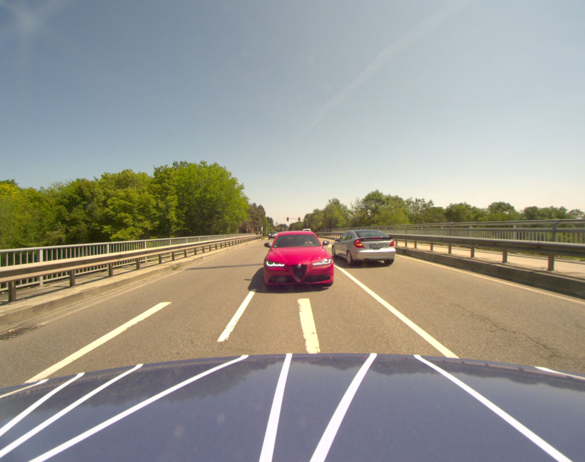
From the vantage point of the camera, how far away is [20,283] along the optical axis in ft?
15.7

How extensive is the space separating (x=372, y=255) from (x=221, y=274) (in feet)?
18.3

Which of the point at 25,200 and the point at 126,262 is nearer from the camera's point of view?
the point at 126,262

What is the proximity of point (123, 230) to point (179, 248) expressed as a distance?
24613mm

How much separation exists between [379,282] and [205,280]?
18.5 ft

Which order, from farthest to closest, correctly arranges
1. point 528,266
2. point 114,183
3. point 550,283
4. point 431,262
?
point 114,183
point 431,262
point 528,266
point 550,283

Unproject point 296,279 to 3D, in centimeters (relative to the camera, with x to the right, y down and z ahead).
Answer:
(9, 123, 636)

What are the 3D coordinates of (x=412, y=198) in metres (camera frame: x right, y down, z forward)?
(26.23, -7.20, 54.98)

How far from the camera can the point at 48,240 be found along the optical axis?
3065 cm

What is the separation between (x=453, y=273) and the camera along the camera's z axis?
814cm

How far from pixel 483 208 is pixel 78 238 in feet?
252

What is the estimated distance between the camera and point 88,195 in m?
33.6

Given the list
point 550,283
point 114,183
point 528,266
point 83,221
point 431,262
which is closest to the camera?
point 550,283

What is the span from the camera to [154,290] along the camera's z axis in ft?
24.0

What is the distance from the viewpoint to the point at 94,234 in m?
32.5

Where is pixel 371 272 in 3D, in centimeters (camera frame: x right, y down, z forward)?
(275, 145, 880)

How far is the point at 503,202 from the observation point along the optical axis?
62059 millimetres

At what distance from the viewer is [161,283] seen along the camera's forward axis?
8.15m

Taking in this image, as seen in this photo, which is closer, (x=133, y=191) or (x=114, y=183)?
(x=133, y=191)

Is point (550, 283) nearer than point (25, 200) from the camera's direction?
Yes

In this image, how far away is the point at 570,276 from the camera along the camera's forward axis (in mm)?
6306

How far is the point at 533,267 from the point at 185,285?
10514 millimetres

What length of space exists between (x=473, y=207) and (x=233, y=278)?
6672cm
